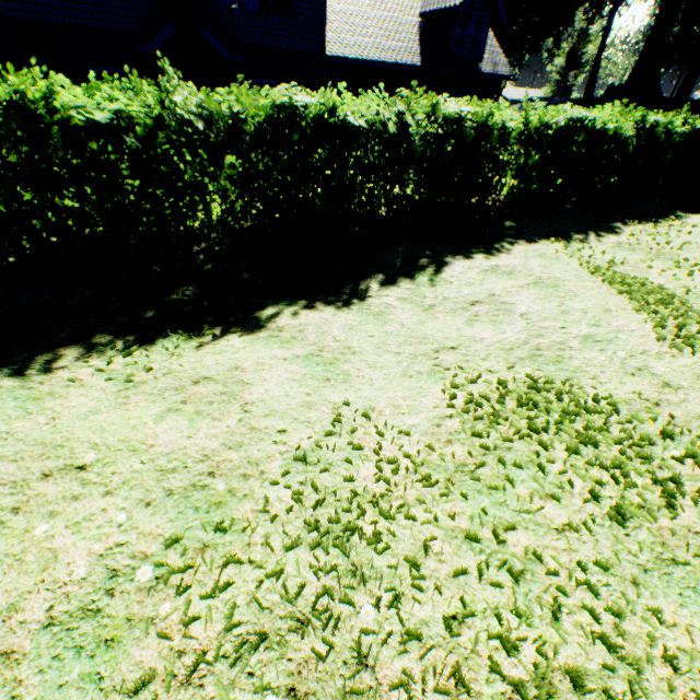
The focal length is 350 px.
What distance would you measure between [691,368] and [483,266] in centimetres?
312

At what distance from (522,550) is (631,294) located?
464cm

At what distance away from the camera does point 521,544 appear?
2.45 metres

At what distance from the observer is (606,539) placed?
2492 millimetres

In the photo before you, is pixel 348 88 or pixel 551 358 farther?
pixel 348 88

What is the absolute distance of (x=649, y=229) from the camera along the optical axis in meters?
8.37

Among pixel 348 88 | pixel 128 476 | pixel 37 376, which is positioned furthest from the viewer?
pixel 348 88

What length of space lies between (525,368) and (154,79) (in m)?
14.6

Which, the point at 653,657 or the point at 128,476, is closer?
the point at 653,657

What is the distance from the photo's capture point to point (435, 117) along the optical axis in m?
6.64

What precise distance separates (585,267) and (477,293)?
233 centimetres

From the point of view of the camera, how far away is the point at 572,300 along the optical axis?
5.28 m

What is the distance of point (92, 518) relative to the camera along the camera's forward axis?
8.19 ft

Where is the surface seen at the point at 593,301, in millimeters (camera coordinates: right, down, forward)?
(3645, -729, 5242)

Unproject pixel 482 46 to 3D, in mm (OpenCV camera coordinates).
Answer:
(6342, -14485, 16703)

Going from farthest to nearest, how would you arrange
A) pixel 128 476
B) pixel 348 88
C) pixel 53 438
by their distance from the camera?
1. pixel 348 88
2. pixel 53 438
3. pixel 128 476

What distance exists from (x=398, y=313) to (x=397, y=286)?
2.62ft

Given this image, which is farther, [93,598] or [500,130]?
[500,130]

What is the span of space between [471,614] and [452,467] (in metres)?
1.09

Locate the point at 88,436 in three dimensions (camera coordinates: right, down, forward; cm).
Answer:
(-232, 77, 310)

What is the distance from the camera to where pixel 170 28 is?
10695mm

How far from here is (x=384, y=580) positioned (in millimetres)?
2191

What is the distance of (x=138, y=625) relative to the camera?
6.62 feet
